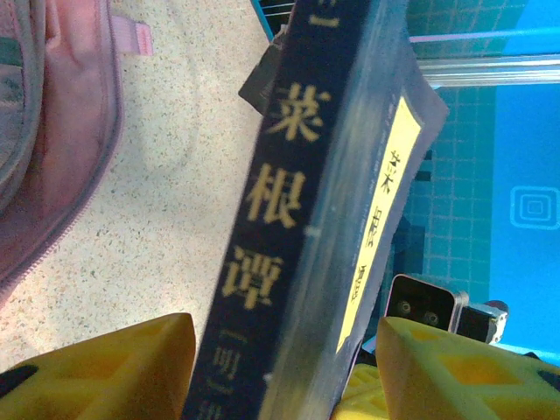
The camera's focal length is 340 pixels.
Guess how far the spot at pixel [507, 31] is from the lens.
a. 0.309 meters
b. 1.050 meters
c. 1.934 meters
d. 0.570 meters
d. 0.570 meters
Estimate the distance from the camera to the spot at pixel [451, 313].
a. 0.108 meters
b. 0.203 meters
b. 0.203 meters
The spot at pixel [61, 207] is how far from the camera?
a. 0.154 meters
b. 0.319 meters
a. 0.154 meters
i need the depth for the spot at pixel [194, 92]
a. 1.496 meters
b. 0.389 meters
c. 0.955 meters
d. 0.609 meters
b. 0.389 meters
